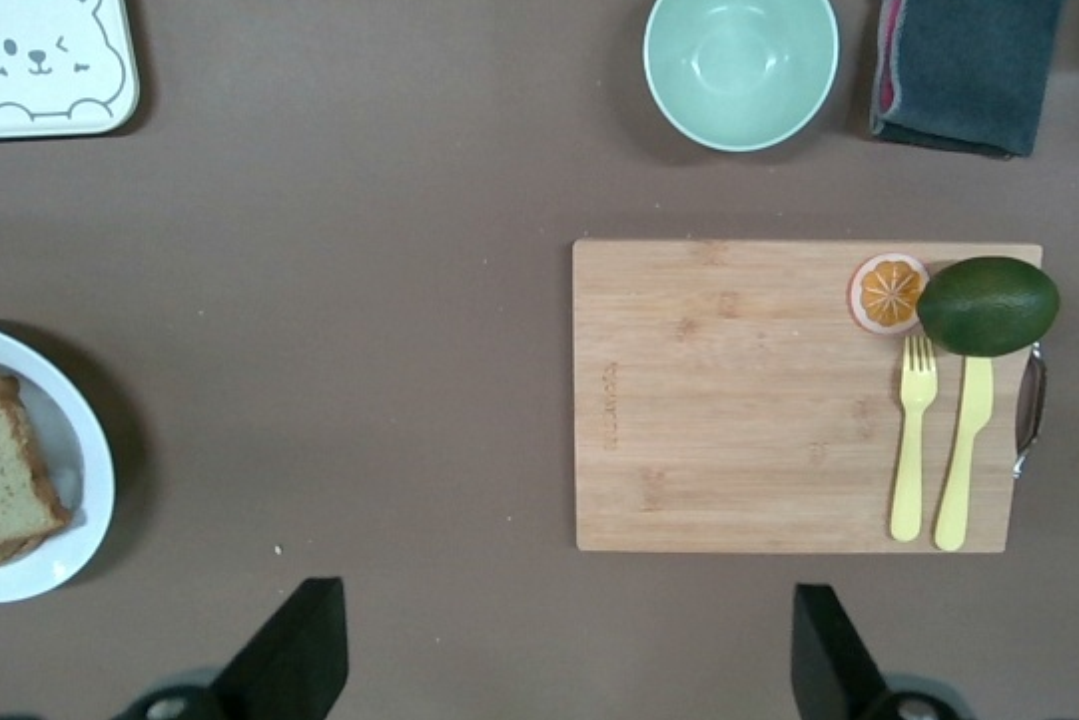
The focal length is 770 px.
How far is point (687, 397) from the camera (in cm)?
56.2
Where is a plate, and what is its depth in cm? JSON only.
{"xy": [74, 461], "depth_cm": 58.5}
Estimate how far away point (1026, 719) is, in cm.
63.0
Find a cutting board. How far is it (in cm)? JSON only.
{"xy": [792, 397], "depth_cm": 56.1}
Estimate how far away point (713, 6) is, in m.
0.496
